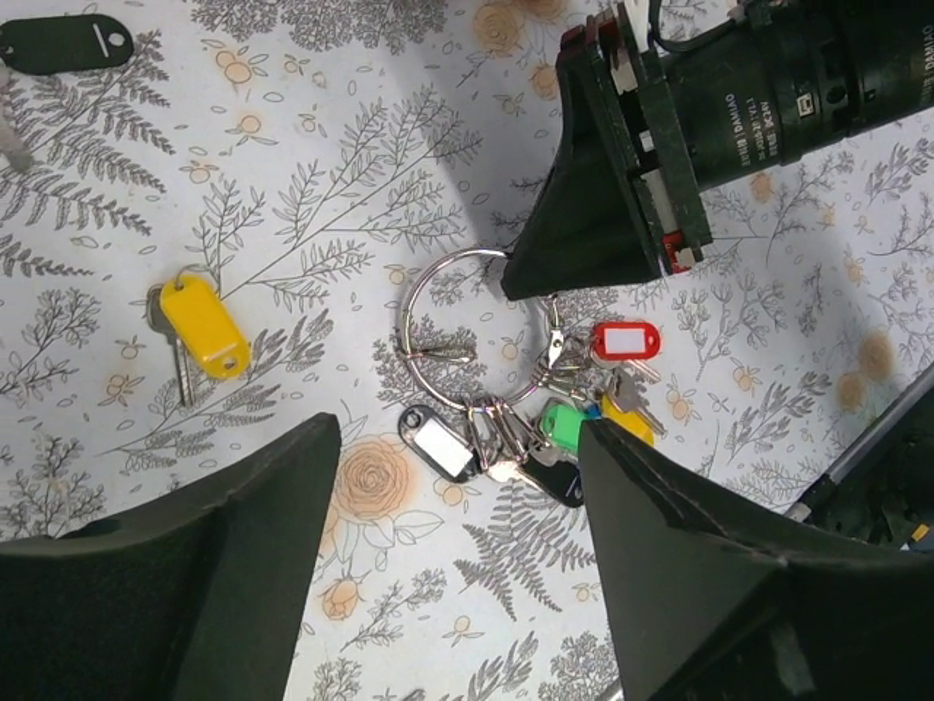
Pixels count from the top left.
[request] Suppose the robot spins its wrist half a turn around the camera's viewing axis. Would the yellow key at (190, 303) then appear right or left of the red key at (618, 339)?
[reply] Right.
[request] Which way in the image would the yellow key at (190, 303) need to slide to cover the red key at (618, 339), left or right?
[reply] Right.
